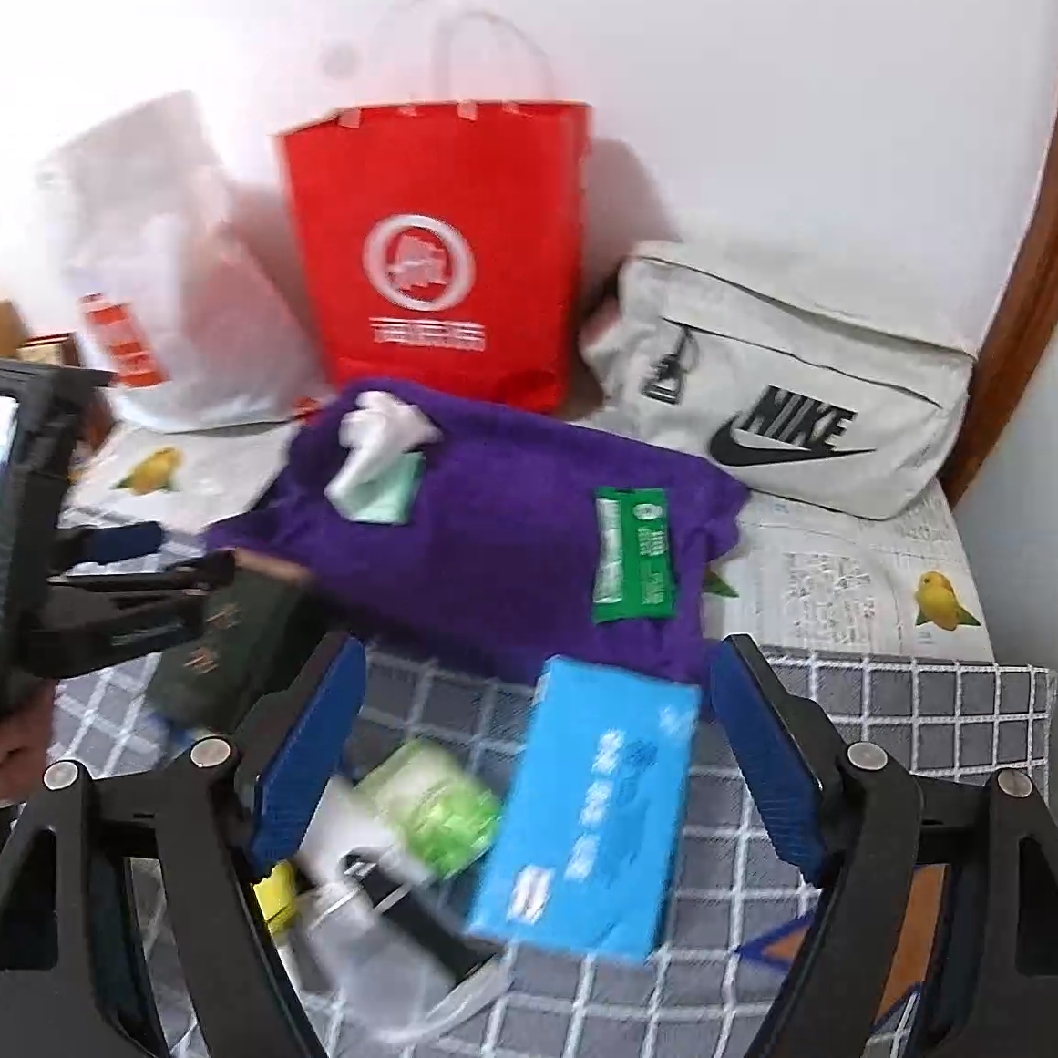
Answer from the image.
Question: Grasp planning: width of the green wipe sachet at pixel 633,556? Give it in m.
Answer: Just about 0.054 meters.

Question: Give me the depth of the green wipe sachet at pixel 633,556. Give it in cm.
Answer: Close to 40.5 centimeters.

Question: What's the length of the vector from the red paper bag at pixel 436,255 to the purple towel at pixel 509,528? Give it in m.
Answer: It's about 0.219 meters.

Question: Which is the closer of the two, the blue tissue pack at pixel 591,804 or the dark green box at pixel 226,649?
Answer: I'd say the blue tissue pack.

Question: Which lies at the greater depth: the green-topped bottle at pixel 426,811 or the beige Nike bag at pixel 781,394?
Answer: I'd go with the beige Nike bag.

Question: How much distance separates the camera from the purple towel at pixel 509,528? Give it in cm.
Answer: 42.8 centimeters.

